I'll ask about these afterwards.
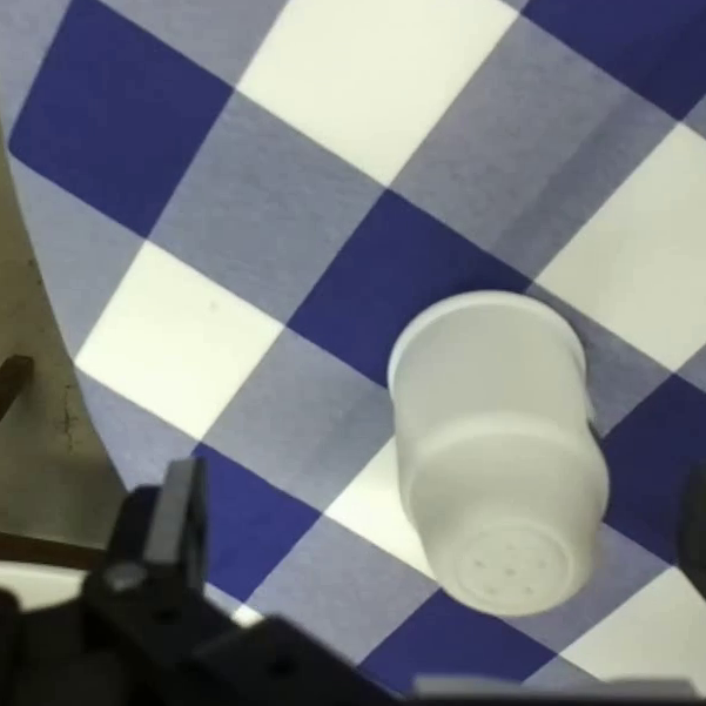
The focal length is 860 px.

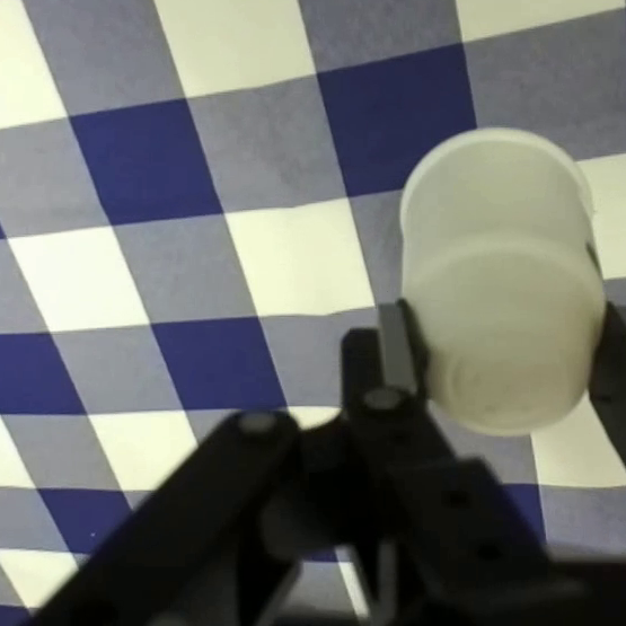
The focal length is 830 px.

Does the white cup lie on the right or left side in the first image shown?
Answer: Right.
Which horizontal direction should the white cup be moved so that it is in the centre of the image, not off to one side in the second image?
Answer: Left.
